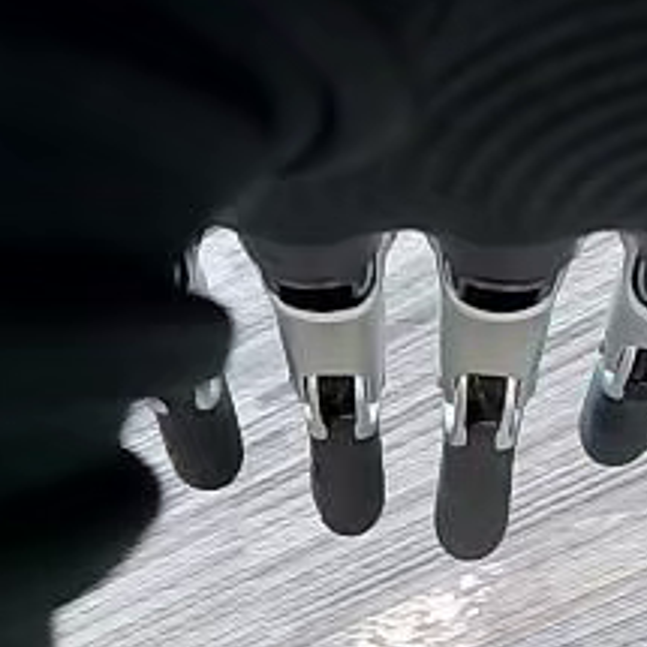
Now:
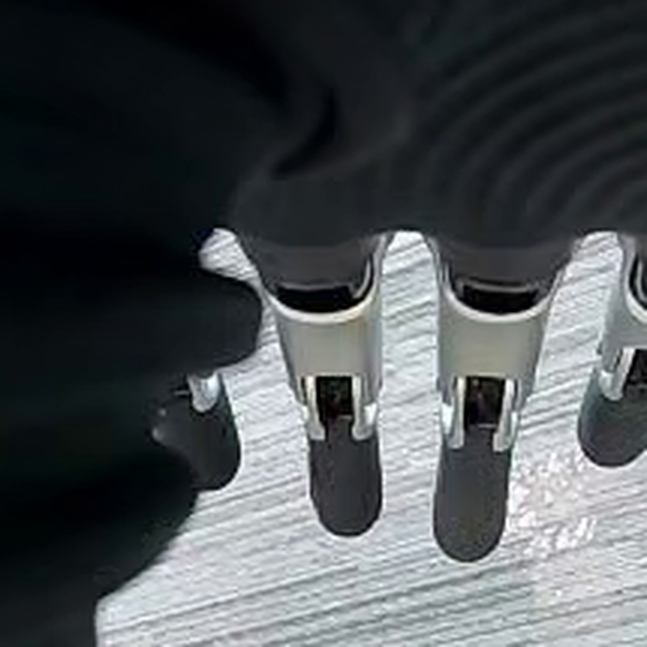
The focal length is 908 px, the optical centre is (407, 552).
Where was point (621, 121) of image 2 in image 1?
on the gripper
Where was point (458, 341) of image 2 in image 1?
on the gripper
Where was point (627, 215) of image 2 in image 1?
on the gripper
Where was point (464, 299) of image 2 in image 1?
on the gripper
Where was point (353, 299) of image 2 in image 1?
on the gripper
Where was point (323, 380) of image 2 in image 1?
on the gripper
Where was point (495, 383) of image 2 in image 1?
on the gripper
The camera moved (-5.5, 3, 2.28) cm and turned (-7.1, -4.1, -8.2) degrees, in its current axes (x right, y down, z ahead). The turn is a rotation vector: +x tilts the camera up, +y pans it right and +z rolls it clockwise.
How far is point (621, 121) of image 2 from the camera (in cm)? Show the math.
Same point in image 1: it moves with the camera, so can't triangulate
Depth ≈ 6.2 cm
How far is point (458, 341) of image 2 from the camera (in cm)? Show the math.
Same point in image 1: it moves with the camera, so can't triangulate
Depth ≈ 13.7 cm
